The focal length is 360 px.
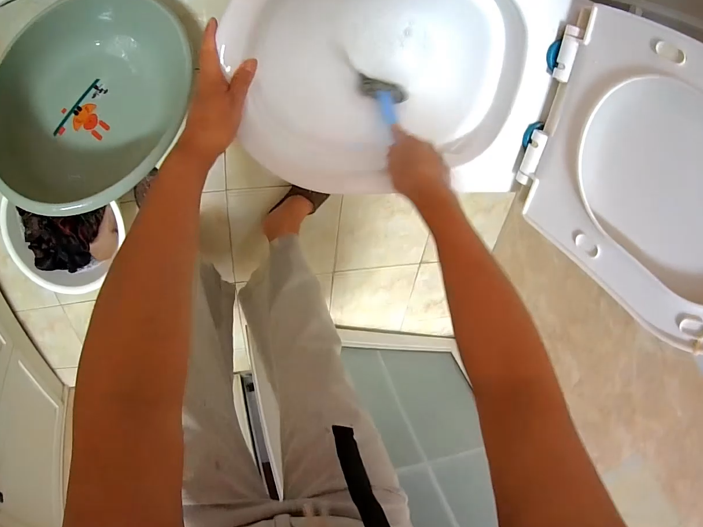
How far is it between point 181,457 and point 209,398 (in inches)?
12.01

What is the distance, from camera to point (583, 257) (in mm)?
416

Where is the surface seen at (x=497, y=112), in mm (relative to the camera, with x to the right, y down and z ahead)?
(235, -253, 515)

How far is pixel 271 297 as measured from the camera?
0.72 m

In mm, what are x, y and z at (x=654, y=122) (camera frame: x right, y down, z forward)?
(435, -216, 346)

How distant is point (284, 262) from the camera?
0.77 meters

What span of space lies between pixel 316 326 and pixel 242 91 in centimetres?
43.2

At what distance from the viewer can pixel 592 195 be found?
40.8 centimetres

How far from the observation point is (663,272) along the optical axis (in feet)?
1.18

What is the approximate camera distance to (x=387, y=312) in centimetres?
130.5

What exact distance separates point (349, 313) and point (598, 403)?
34.79 inches

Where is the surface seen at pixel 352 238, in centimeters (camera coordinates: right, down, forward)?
(0.2, -7.2, 103.7)

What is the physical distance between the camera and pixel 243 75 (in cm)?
32.4

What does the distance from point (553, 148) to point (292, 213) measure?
1.996 feet

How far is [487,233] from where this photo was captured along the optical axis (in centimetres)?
121.1

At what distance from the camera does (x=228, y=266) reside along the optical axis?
3.116ft
